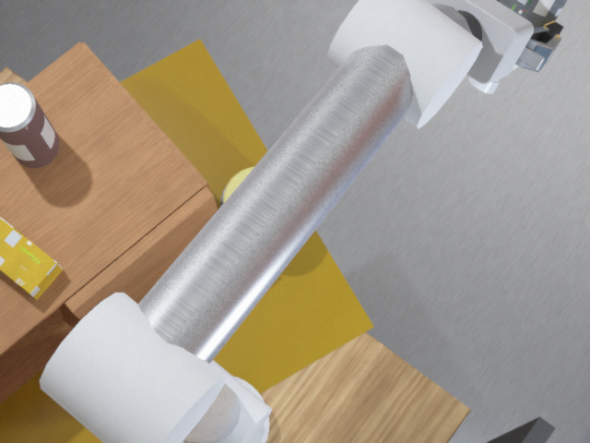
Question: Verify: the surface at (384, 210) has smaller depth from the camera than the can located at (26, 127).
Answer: no

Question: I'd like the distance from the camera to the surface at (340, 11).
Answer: 2.61 m

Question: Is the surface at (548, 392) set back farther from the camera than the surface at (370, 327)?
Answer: yes

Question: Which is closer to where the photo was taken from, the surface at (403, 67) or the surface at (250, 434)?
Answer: the surface at (403, 67)

